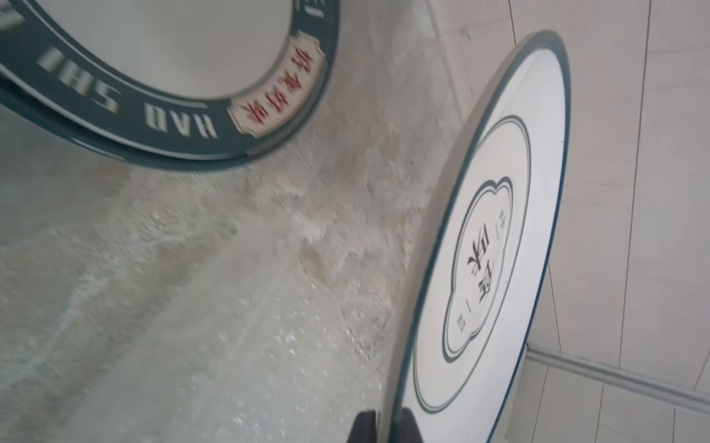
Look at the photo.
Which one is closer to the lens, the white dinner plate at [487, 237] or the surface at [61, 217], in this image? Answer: The white dinner plate at [487, 237]
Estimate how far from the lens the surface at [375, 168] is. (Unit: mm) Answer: 311 mm
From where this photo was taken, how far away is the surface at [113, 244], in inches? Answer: 6.9 in
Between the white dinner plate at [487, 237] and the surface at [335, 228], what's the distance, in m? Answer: 0.157 m
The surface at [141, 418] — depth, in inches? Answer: 7.6 in
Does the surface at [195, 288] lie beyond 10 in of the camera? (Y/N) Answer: N
